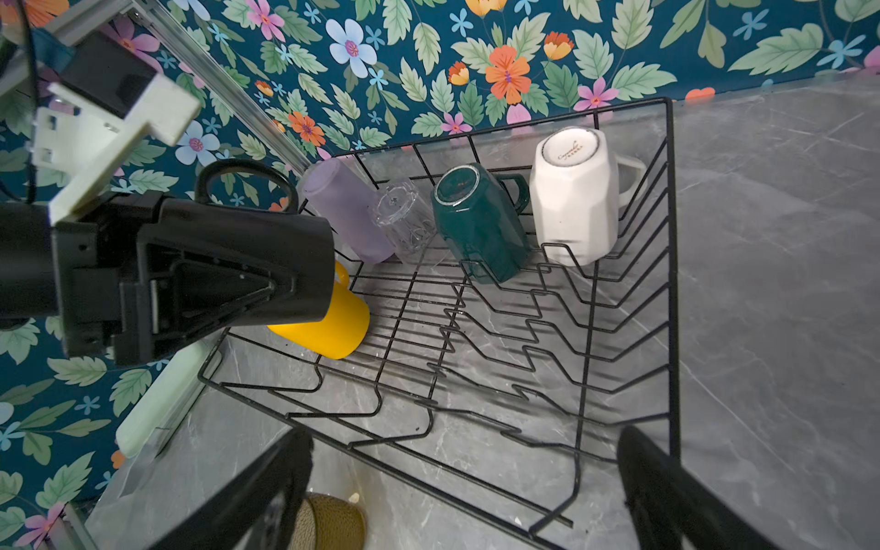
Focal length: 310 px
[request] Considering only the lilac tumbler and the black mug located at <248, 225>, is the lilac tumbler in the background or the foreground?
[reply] the background
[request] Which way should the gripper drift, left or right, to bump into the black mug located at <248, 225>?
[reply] left
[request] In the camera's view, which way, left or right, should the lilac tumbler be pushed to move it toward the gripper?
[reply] right
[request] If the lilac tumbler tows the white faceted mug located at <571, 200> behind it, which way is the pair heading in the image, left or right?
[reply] left
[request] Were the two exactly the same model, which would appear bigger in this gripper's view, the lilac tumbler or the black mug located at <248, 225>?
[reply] the black mug
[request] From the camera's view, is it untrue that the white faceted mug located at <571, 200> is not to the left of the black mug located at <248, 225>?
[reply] no
